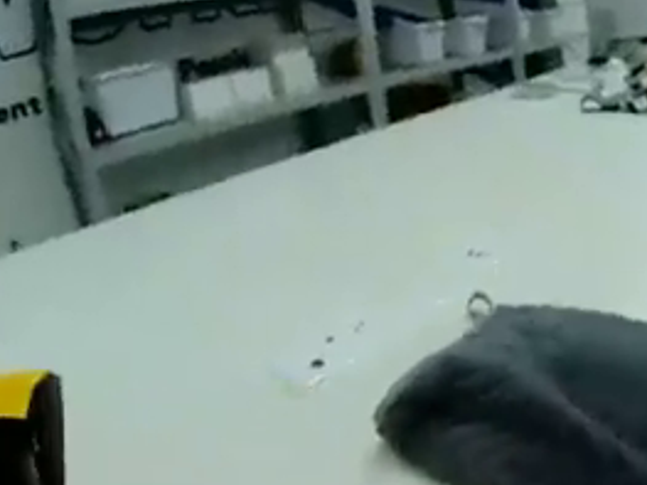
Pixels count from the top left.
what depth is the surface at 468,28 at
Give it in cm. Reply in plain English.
Measured from the camera, the surface at 468,28 is 320.8 cm away.
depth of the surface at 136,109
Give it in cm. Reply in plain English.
The surface at 136,109 appears at a camera distance of 213.4 cm.
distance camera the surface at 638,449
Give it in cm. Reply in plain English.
The surface at 638,449 has a depth from the camera of 24.4 cm.
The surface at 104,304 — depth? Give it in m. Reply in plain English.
Looking through the camera, the surface at 104,304 is about 0.576 m away.
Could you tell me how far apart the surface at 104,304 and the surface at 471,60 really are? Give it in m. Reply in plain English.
distance from the surface at 104,304 to the surface at 471,60 is roughly 3.070 m
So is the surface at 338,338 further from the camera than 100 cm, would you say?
No.
